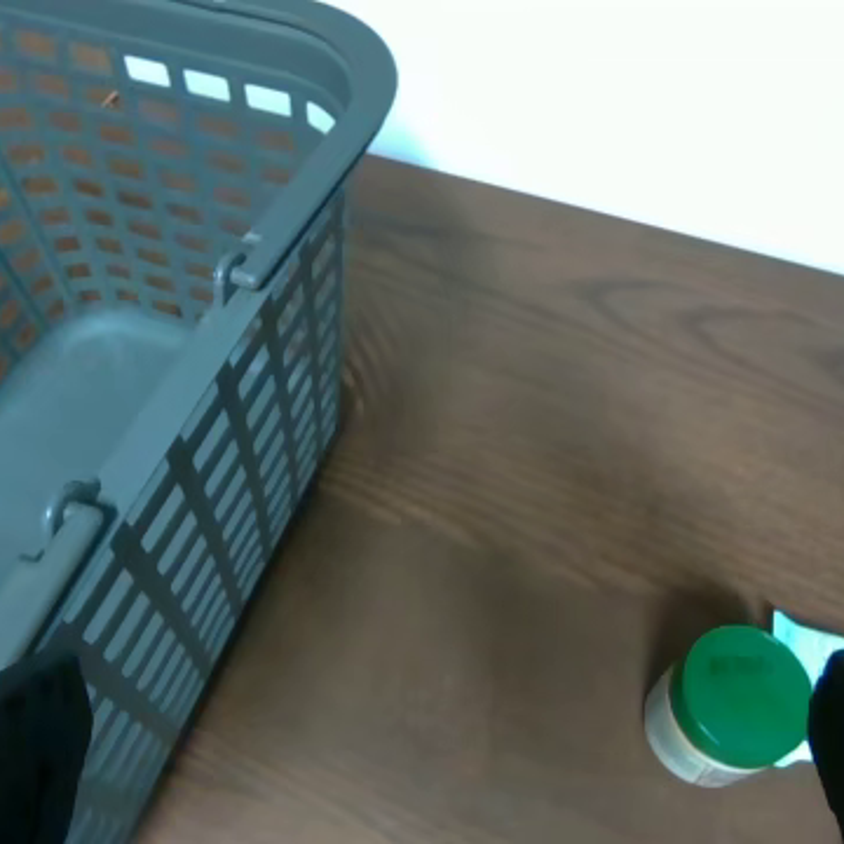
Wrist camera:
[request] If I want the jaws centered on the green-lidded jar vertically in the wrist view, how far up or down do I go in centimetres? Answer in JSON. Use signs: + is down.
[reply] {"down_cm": 21.6}
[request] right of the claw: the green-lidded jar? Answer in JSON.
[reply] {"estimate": true}
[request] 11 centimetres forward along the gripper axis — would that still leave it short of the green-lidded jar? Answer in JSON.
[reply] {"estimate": true}
